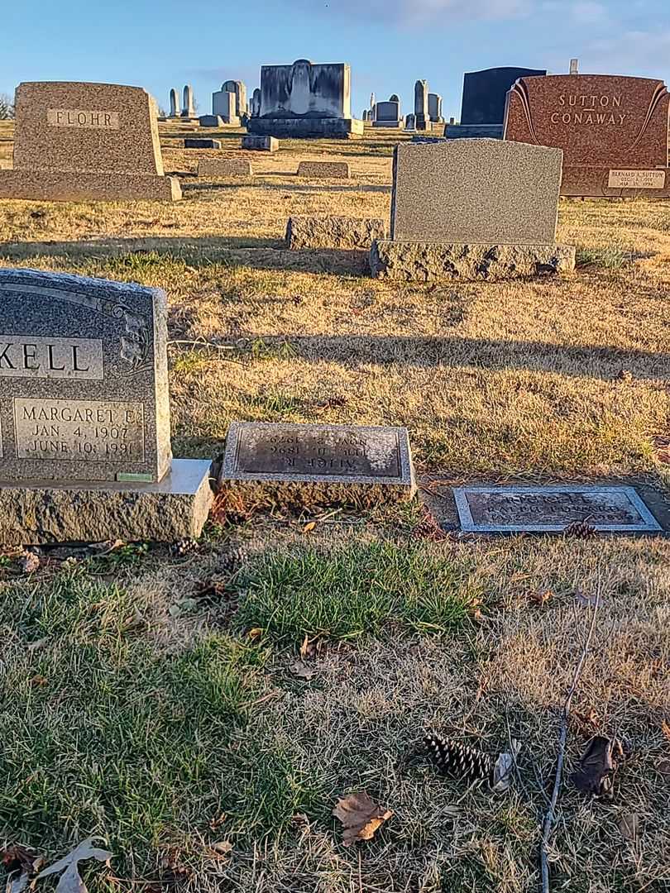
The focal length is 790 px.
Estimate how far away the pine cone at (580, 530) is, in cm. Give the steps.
Opposite edges: (564, 535), (595, 527)
Actual size: about 14.9 cm
Size in the image = sqrt((595 - 564)^2 + (535 - 527)^2) = 32 px
Distance from the camera = focal length * actual size / size in the image = 790 * 14.9 / 32 = 367.8 cm
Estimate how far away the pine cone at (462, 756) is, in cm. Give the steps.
Opposite edges: (424, 744), (493, 770)
Actual size: about 20.8 cm
Size in the image = sqrt((493 - 424)^2 + (770 - 744)^2) = 74 px
Distance from the camera = focal length * actual size / size in the image = 790 * 20.8 / 74 = 222.1 cm
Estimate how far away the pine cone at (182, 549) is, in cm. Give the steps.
Opposite edges: (169, 552), (199, 543)
Actual size: about 13.7 cm
Size in the image = sqrt((199 - 169)^2 + (552 - 543)^2) = 31 px
Distance from the camera = focal length * actual size / size in the image = 790 * 13.7 / 31 = 349.1 cm
